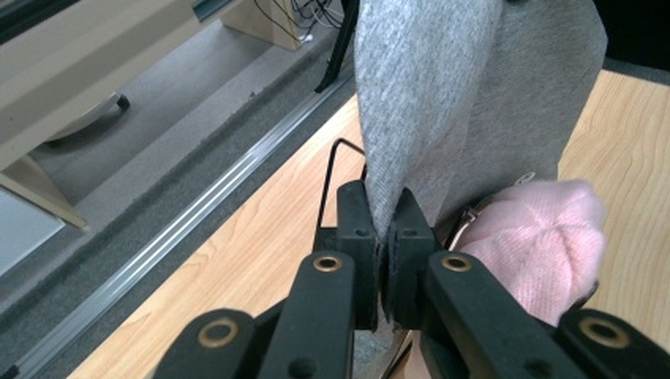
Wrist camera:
1. Find the distance between the spot at pixel x=125, y=35 and the camera.
approx. 106.9 cm
2. Find the distance between the spot at pixel x=465, y=215 and the camera.
approx. 18.2 cm
3. Find the distance between the spot at pixel x=30, y=160 and the camera.
approx. 142.6 cm
4. Find the distance between the spot at pixel x=511, y=78 and the camera.
approx. 14.6 cm
